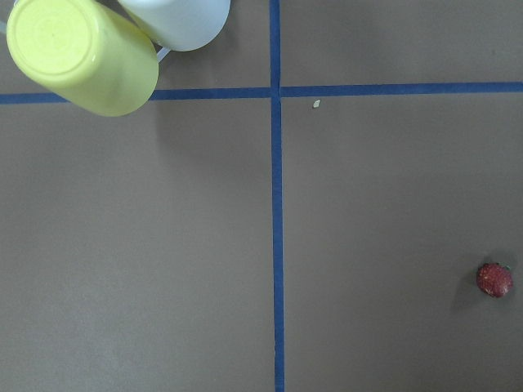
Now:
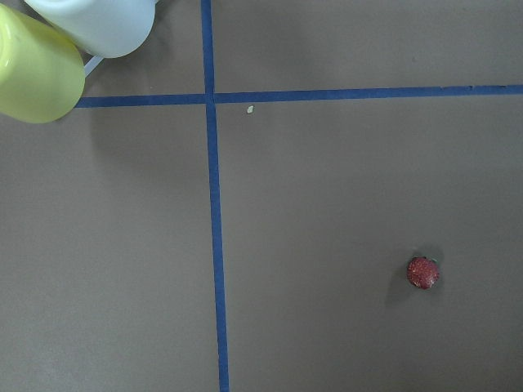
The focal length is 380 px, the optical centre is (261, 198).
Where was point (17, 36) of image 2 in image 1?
[104, 29]
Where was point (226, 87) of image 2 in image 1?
[292, 81]
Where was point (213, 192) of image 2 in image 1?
[275, 188]
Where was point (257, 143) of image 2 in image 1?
[321, 139]
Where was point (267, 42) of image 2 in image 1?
[337, 33]
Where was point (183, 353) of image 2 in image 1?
[239, 348]
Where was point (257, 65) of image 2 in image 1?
[325, 58]
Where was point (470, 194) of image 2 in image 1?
out of view
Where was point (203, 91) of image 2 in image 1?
[268, 85]
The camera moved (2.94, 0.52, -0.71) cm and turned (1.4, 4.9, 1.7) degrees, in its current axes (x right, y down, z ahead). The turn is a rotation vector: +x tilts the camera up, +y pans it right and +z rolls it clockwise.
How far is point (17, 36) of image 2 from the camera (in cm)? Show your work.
Match in image 1: (104, 29)
Lens distortion: small
Without the rotation = (104, 29) rotated by (-1.4, -4.9, -1.7) degrees = (61, 39)
Shift in x = 61 − 17 = 44 px
Pixels from centre = 61 − 261 = -200 px
Depth = (focal length × move right − pixels from centre × move ahead) / shift = (380 × 2.94 − (-200) × (-0.71)) / 44 = (1117.2 − 142) / 44 = 975.2 / 44 = 22.2 cm
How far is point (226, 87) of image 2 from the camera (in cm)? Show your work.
Match in image 1: (292, 81)
Lens distortion: small
Without the rotation = (292, 81) rotated by (-1.4, -4.9, -1.7) degrees = (256, 91)
Shift in x = 256 − 226 = 30 px
Pixels from centre = 256 − 261 = -5 px
Depth = (focal length × move right − pixels from centre × move ahead) / shift = (380 × 2.94 − (-5) × (-0.71)) / 30 = (1117.2 − 3.55) / 30 = 1113.65 / 30 = 37.1 cm
